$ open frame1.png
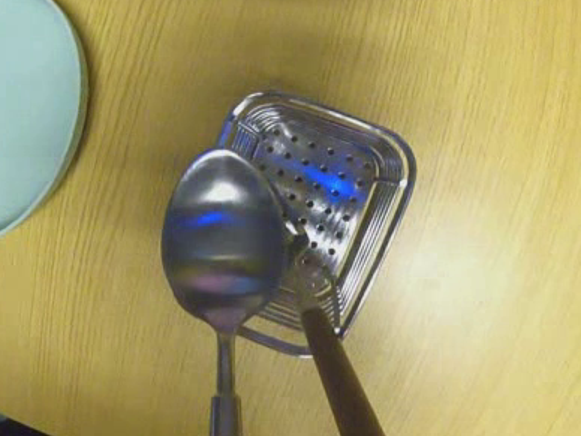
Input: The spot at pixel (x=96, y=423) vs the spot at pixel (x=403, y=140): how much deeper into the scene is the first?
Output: My estimate is 46 mm.
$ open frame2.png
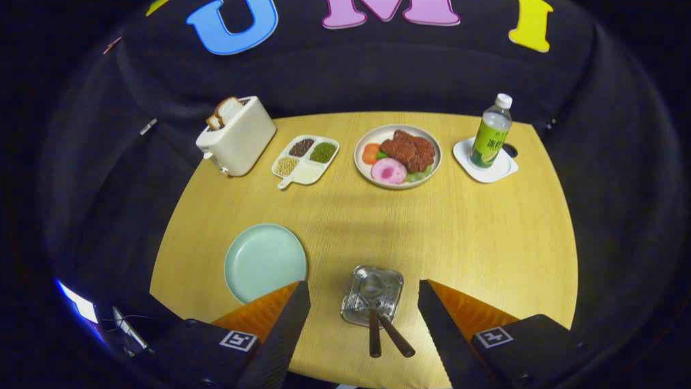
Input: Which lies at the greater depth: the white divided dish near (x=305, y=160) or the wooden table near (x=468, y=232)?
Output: The white divided dish is farther.
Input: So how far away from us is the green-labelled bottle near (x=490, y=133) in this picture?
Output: Approximately 324 mm.
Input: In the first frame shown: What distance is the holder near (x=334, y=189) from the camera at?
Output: It's about 268 mm away.
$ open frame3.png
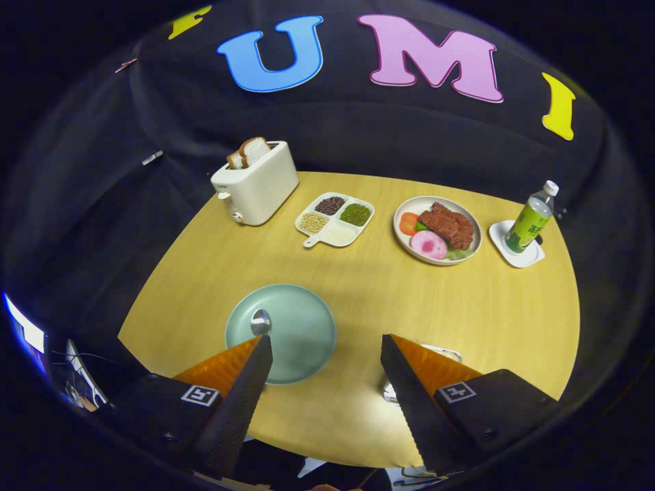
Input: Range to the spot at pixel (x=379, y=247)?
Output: It's 459 mm away.
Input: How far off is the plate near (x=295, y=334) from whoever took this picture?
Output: The camera is 344 mm from the plate near (x=295, y=334).
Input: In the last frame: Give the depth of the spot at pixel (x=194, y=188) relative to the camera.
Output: Somewhere near 944 mm.
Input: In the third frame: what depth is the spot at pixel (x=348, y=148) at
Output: The camera is 630 mm from the spot at pixel (x=348, y=148).
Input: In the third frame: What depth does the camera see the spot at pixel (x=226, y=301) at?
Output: About 407 mm from the camera.
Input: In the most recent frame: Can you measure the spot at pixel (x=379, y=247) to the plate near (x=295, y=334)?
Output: It's about 259 mm.
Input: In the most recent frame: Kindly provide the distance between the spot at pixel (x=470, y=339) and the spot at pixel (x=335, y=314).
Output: About 245 mm, straight-line.
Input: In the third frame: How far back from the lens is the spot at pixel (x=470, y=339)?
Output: The spot at pixel (x=470, y=339) sits about 288 mm away.
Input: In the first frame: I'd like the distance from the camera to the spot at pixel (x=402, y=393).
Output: I'd say 283 mm.
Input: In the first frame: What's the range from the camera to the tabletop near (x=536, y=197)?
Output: Roughly 265 mm from the viewpoint.
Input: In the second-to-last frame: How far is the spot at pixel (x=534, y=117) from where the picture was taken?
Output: It's about 544 mm away.
